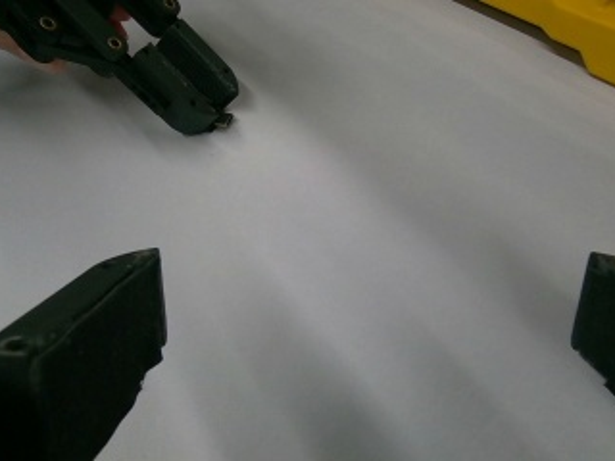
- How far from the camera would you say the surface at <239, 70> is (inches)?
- 8.9 inches.
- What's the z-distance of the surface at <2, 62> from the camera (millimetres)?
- 269 millimetres.
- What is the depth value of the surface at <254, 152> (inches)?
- 7.5 inches.
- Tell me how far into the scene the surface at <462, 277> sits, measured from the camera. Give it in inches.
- 5.6 inches.
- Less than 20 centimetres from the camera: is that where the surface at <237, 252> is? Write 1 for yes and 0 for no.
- 1
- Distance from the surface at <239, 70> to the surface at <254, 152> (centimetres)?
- 6.4 centimetres.
